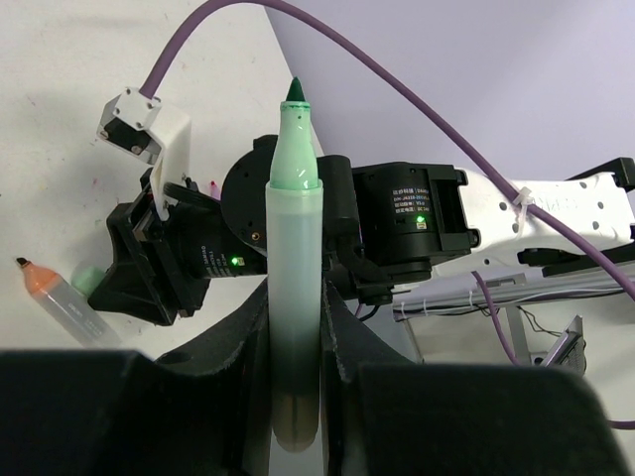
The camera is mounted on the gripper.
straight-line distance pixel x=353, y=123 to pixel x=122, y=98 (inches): 25.4
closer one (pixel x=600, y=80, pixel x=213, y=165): pixel x=213, y=165
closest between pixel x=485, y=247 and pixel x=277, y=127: pixel x=485, y=247
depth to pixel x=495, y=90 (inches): 27.6
